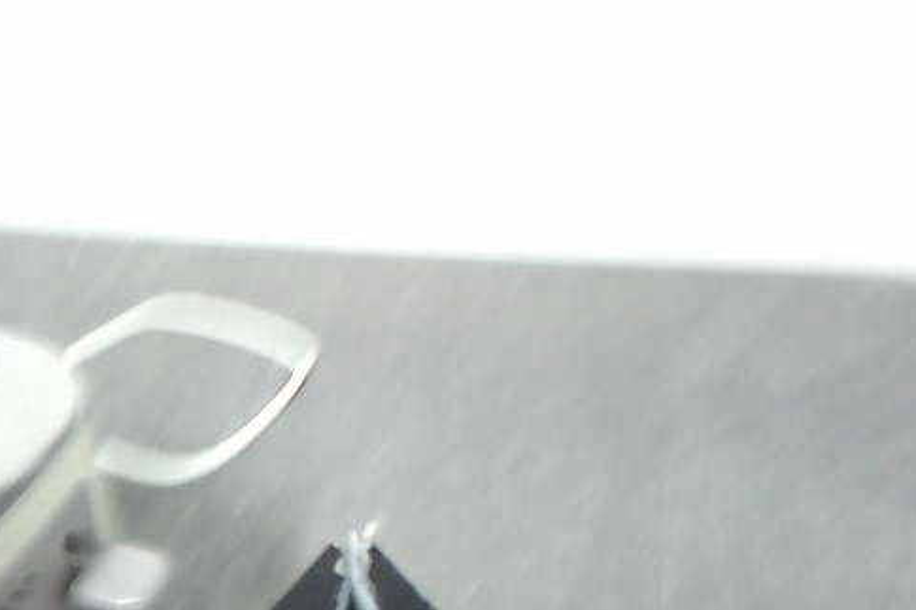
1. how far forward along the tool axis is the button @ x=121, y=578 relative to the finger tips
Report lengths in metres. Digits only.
0.139
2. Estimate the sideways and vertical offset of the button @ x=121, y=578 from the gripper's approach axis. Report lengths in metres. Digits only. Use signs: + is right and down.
(-0.085, 0.095)
